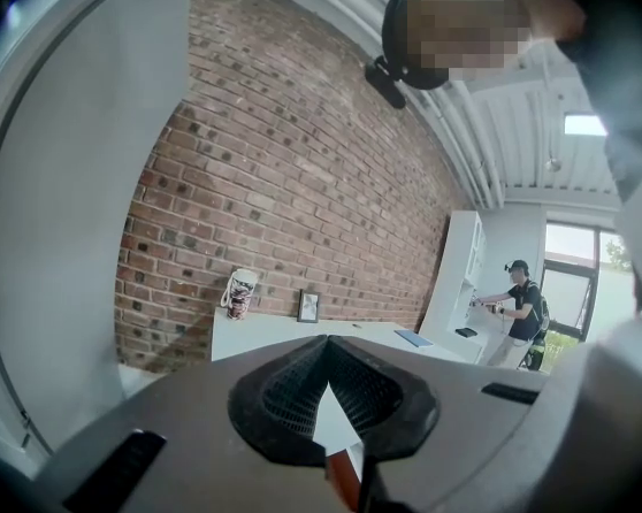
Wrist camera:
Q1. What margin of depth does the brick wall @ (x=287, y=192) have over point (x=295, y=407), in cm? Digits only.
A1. 61.7

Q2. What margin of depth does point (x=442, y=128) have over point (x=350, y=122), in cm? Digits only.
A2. 38.2

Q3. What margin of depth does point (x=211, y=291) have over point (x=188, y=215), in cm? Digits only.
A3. 8.3

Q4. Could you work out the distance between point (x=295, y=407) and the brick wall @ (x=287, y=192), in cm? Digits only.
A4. 71.9

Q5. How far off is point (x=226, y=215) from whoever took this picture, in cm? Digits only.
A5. 58.7

